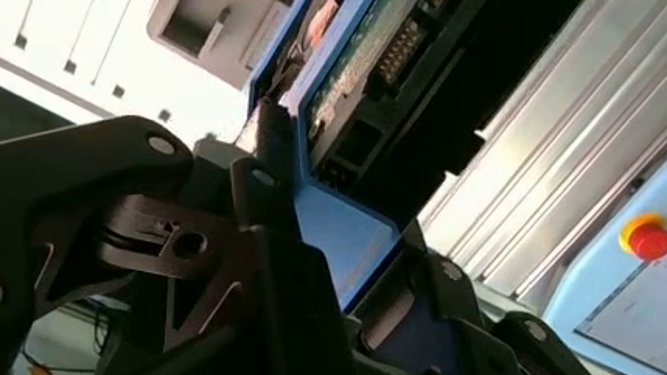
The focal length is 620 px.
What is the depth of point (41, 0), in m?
0.447
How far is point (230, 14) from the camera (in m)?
0.441
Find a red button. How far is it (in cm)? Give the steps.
Position in the image: (649, 241)
Opposite edges: (636, 227), (665, 256)
Size in pixels = sqrt((665 - 636)**2 + (256 - 227)**2) = 41 px
Actual size ~ 3.1 cm
Distance = focal length * actual size / size in pixels = 620 * 3.1 / 41 = 46.9 cm
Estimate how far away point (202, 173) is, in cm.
11.9
